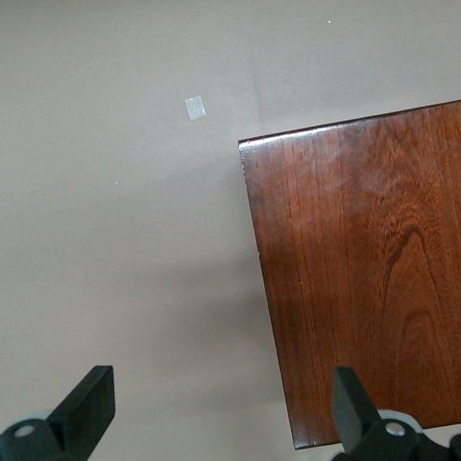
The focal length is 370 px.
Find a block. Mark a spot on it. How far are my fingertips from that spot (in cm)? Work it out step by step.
Where the fingertips would meet: pixel (224, 375), depth ≈ 16.4 cm
Block: pixel (380, 213), depth ≈ 36.9 cm
Ahead = object depth - fingertip depth = 36.9 - 16.4 = 20.5 cm
Right of the fingertips ≈ 14.3 cm
Down from the fingertips ≈ -8.3 cm
Total distance = √(ahead² + right² + down²) = √(20.5² + 14.3² + (-8.3)²) = 26.3 cm
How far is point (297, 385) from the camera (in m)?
0.40
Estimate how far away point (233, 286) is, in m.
0.60
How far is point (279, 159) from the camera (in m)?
0.36
